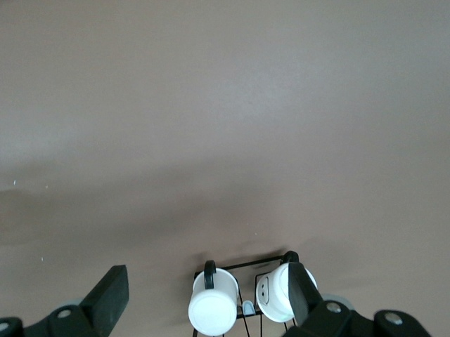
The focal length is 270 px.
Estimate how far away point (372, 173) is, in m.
0.590
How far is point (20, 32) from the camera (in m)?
0.543
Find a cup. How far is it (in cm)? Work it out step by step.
Position in the image: (213, 305)
Edge pixels: (191, 299), (236, 302)
Apparent span = √((236 − 191)² + (302 − 299)²) = 45 px
Actual span ≈ 8.1 cm
Depth = focal length × actual span ÷ apparent span = 270 × 8.1 ÷ 45 = 48.6 cm
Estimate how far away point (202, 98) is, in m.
0.564
